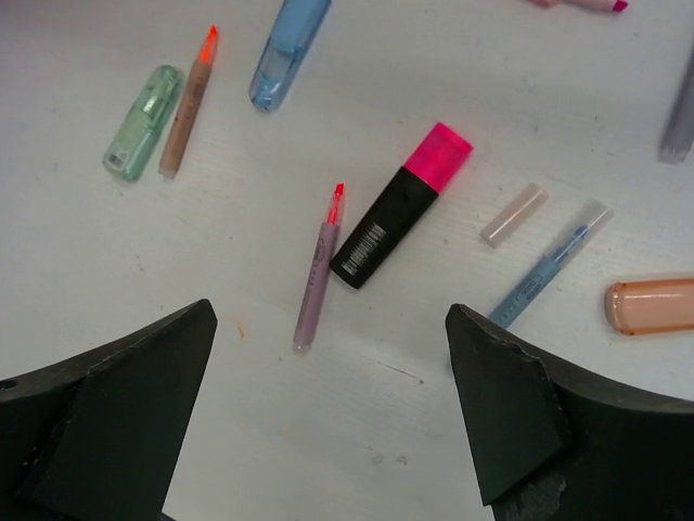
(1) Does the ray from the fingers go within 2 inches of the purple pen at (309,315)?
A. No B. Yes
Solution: A.
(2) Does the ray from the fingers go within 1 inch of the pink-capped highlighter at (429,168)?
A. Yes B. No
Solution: B.
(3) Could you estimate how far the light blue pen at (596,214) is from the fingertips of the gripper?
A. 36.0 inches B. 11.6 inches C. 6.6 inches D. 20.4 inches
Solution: C.
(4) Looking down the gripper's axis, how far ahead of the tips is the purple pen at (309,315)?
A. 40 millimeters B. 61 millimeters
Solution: B.
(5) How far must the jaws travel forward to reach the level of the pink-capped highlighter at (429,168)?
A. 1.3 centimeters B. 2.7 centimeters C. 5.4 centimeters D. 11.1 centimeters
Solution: D.
